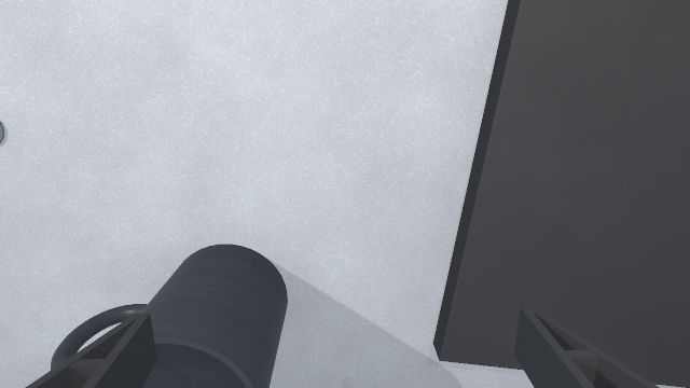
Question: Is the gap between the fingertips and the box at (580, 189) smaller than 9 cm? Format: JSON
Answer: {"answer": false}

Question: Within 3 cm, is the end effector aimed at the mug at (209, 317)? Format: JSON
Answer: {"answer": false}

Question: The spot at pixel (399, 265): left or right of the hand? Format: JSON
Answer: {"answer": "right"}

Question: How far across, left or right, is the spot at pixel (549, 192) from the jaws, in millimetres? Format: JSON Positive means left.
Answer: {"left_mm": -130}

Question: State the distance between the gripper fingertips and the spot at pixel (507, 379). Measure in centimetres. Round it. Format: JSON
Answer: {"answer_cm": 27}

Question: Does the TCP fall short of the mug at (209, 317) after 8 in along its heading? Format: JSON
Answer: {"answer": false}

